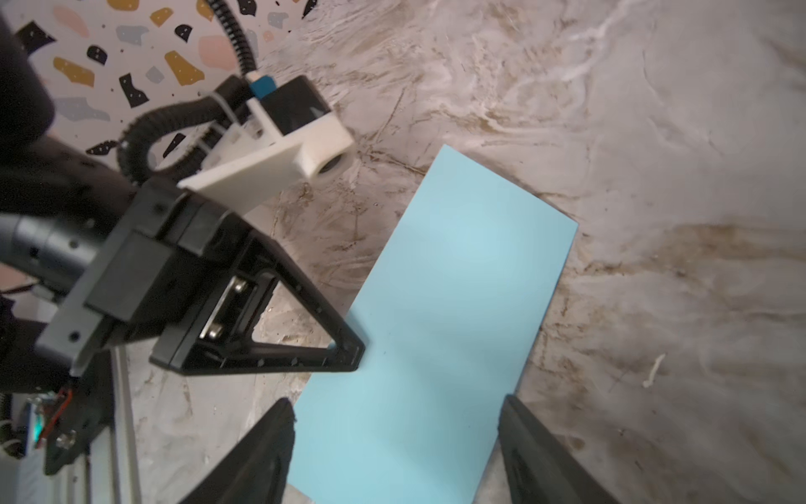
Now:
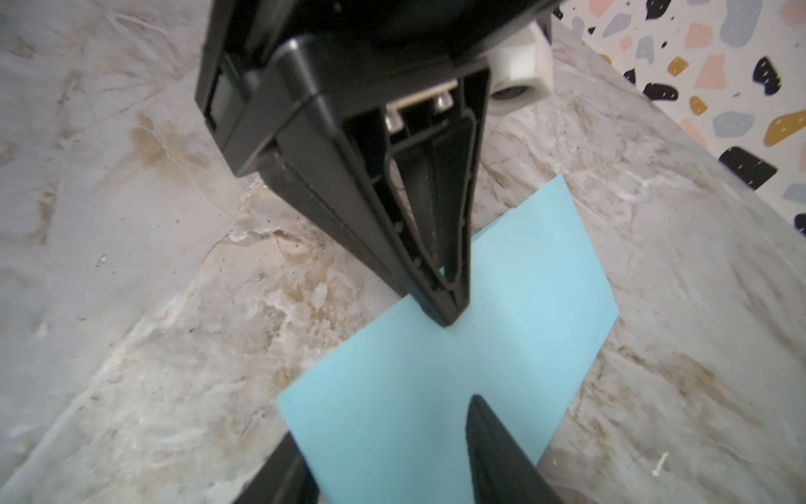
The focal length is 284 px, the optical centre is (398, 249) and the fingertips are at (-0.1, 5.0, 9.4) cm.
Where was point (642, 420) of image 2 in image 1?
[624, 334]
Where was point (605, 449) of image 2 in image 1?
[579, 383]
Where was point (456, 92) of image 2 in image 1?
[242, 276]
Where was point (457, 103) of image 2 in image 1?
[247, 279]
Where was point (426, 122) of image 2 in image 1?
[244, 294]
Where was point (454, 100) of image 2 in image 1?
[245, 279]
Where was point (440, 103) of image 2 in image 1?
[239, 287]
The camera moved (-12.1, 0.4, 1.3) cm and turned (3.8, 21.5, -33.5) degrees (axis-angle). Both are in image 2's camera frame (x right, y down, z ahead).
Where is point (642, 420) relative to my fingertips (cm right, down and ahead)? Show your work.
Match in image 1: (624, 334)
Lens distortion: small
Corrected for the turn = (624, 334) rotated by (-3.8, -21.5, 33.5) degrees = (420, 409)
Disparity in x = 420 - 642 = -222 px
Pixels from centre = 420 - 398 = 22 px
Depth = (focal length * move right - pixels from centre * move ahead) / disparity = (284 * (-12.1) - 22 * 1.3) / (-222) = (-3436.4 - 28.6) / (-222) = -3465 / (-222) = 15.6 cm
Right of the camera ≈ 13.5 cm
Down from the camera ≈ 8.8 cm
From the fingertips = (right, down, depth) - fingertips = (13.5, 8.8, 15.6) - (-0.1, 5.0, 9.4) = (13.6, 3.8, 6.2) cm
Is that point where the fingertips would close? no
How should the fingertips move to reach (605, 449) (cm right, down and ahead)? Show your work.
Match in image 1: (579, 383)
Lens distortion: small
Corrected for the turn = (579, 383) rotated by (-3.8, -21.5, 33.5) degrees = (365, 436)
Disparity in x = 365 - 605 = -240 px
Pixels from centre = 365 - 398 = -33 px
Depth = (focal length * move right - pixels from centre * move ahead) / disparity = (284 * (-12.1) - (-33) * 1.3) / (-240) = (-3436.4 - (-42.9)) / (-240) = -3393.5 / (-240) = 14.1 cm
Right of the camera ≈ 10.3 cm
Down from the camera ≈ 9.3 cm
From the fingertips = (right, down, depth) - fingertips = (10.3, 9.3, 14.1) - (-0.1, 5.0, 9.4) = (10.4, 4.3, 4.7) cm
Is that point where the fingertips would close? no
